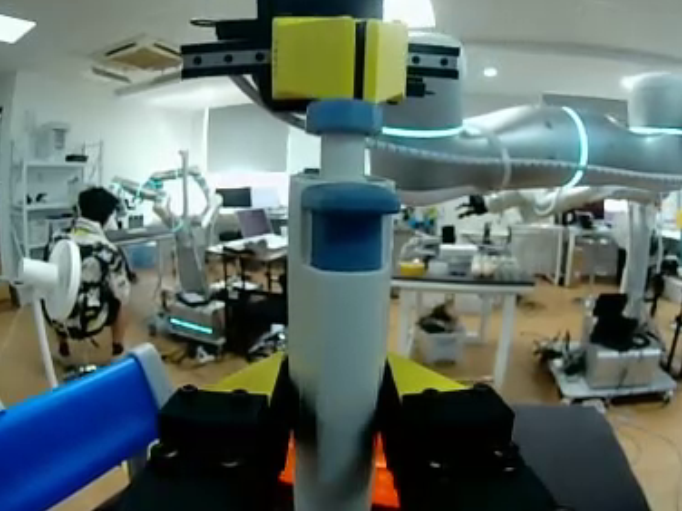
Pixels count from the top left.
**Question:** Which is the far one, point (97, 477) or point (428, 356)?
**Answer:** point (428, 356)

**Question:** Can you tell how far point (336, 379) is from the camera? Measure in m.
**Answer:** 0.09 meters

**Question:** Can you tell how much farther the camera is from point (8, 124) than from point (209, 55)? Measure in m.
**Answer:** 2.83 meters

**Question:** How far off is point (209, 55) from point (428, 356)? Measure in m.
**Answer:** 2.51 meters

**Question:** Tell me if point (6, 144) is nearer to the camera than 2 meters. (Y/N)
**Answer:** N

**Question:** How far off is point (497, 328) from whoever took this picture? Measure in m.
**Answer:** 3.03 meters

